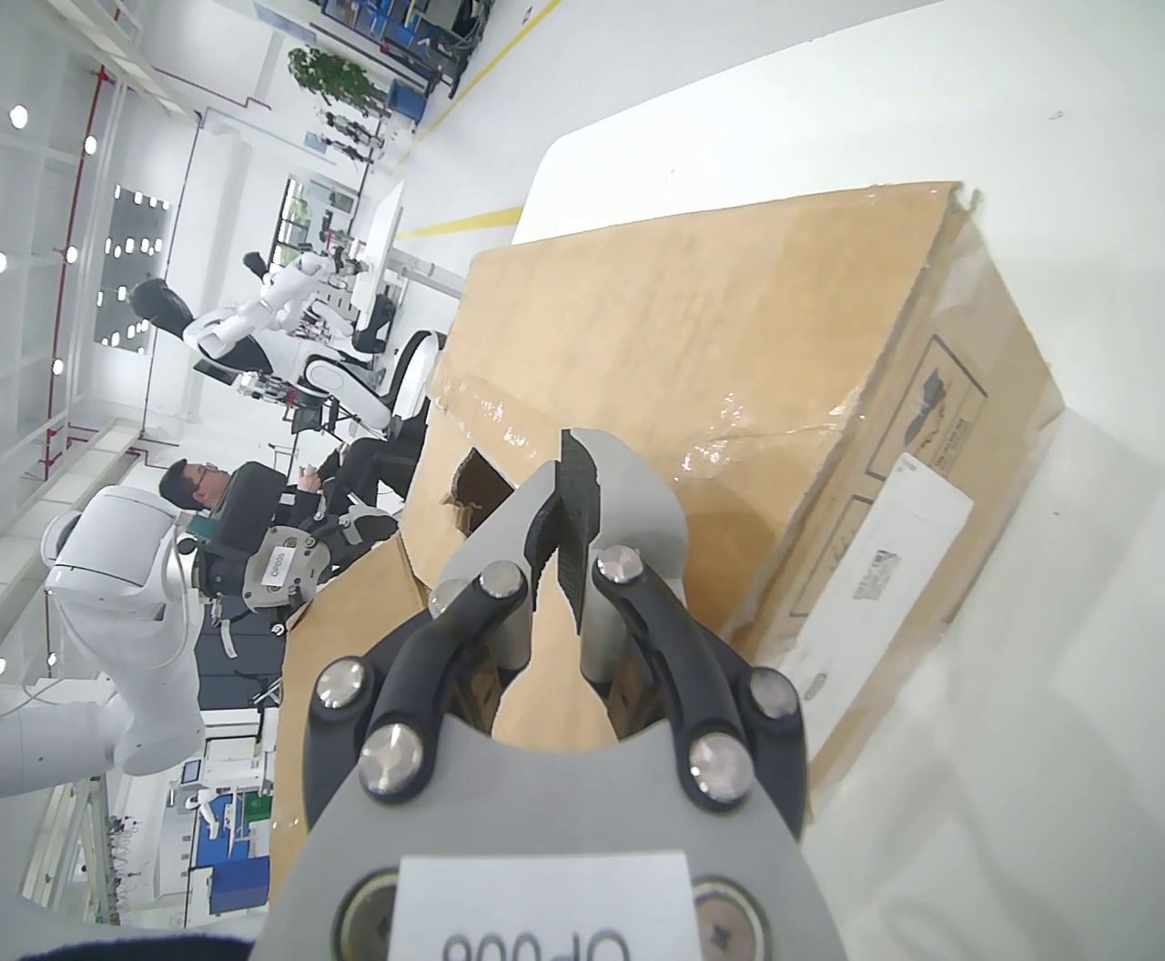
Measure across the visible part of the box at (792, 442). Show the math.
Physical size ≈ 31.7 cm
Endpoints: (466, 291), (997, 538)
Size in pixels = √((997 - 466)² + (538 - 291)²) = 586 px
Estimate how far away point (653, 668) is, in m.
0.069
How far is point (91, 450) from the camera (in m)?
5.361
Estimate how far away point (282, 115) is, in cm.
533.7
